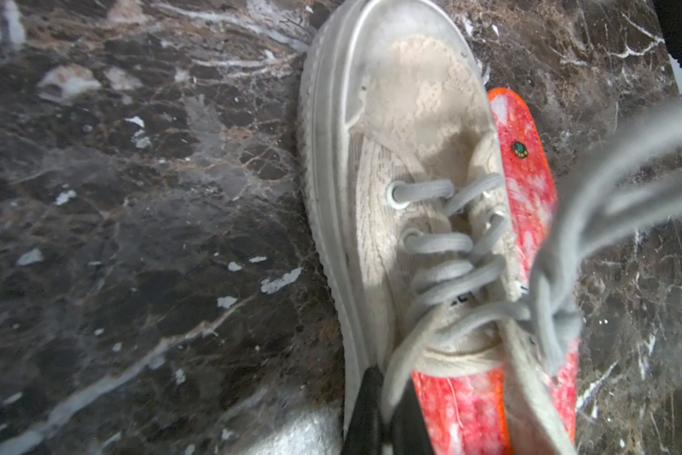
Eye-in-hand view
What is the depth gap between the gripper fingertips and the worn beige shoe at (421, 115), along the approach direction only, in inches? 2.6 inches.
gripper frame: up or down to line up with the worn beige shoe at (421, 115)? Up.
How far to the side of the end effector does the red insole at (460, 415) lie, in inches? Right by 1.1 inches.
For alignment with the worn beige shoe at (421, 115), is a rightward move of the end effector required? Yep.
